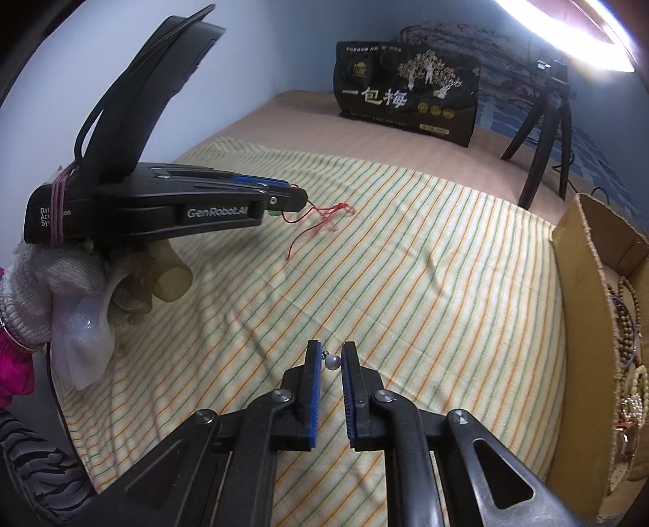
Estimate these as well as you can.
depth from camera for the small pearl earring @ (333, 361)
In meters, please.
0.128 m.
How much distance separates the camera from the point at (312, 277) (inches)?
Maybe 7.3 in.
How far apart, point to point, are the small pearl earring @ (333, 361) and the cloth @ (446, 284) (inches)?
That's roughly 4.0 in.
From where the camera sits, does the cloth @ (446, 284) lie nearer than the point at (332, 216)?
yes
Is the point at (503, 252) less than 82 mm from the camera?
no
